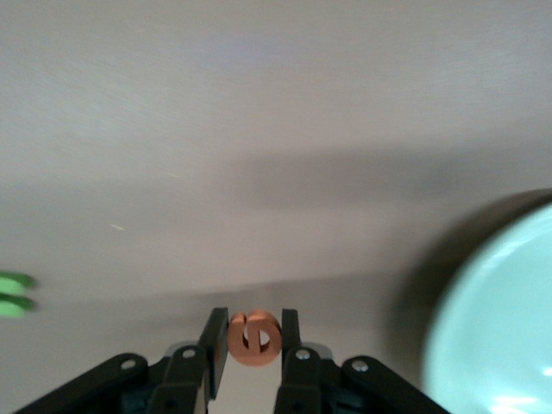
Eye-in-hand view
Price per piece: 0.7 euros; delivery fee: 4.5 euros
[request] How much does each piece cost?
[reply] 0.7 euros
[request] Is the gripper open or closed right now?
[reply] Closed around a small piece.
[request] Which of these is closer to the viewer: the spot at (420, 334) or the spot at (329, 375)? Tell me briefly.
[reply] the spot at (329, 375)
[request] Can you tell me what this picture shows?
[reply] A black robot gripper holds a small rounded orange-brown piece above a plain pale surface, with a pale blue-green round dish at the right edge and a bright green object at the left edge.
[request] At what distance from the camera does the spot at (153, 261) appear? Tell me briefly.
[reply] Roughly 19.0 centimeters.
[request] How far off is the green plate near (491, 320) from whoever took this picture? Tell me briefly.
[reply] Close to 19.6 centimeters.
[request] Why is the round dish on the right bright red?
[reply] The dish isn't red; it's a pale blue-green.
